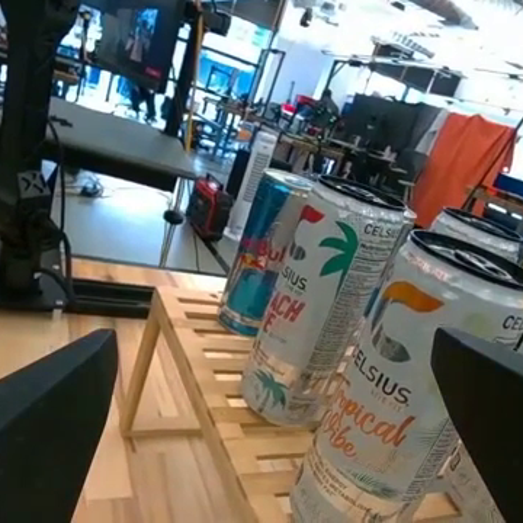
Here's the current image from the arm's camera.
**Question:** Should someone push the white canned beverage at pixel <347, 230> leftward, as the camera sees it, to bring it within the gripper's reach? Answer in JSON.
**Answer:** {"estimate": "yes"}

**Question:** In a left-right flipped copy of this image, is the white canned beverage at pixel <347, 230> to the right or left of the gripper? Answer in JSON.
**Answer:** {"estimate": "left"}

